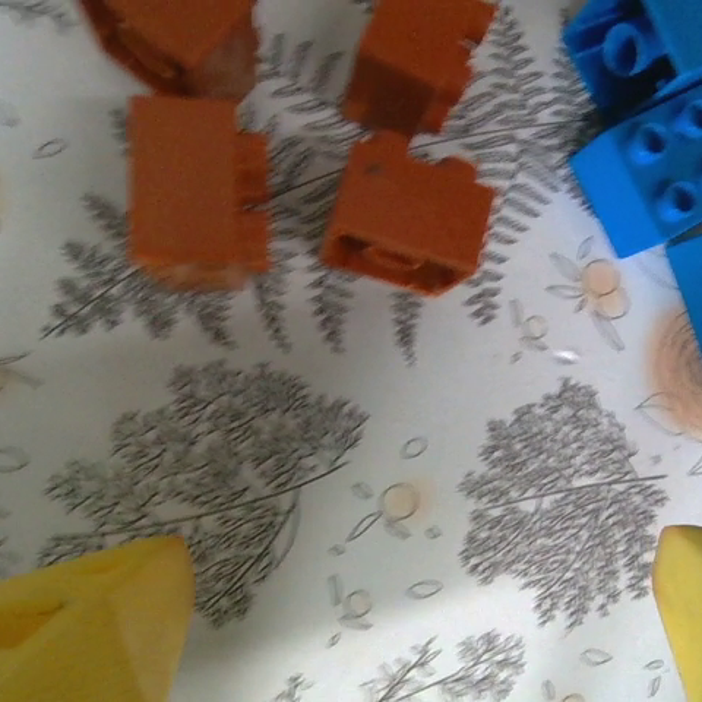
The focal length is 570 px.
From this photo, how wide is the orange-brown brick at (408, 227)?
roughly 0.030 m
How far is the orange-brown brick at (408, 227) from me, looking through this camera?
roughly 0.113 m
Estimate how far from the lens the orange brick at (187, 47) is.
roughly 0.107 m
